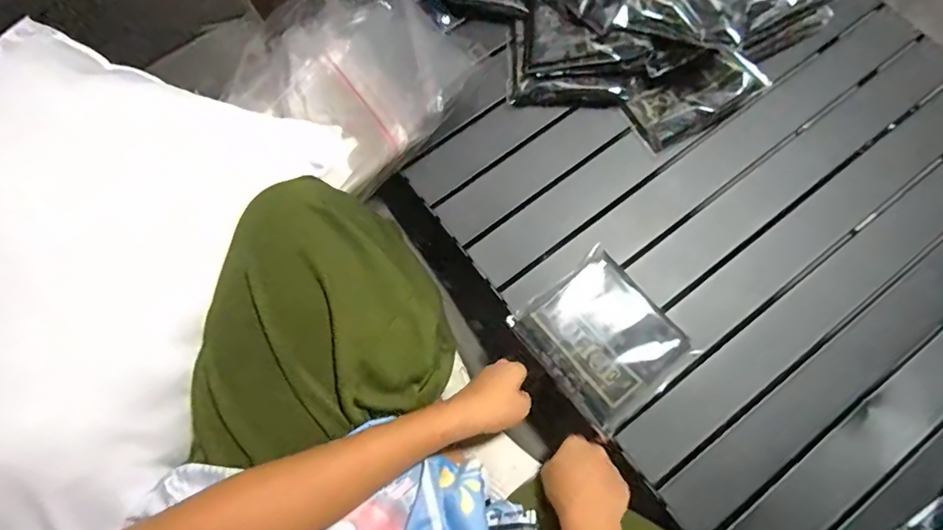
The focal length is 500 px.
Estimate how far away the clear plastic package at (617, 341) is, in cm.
48.6
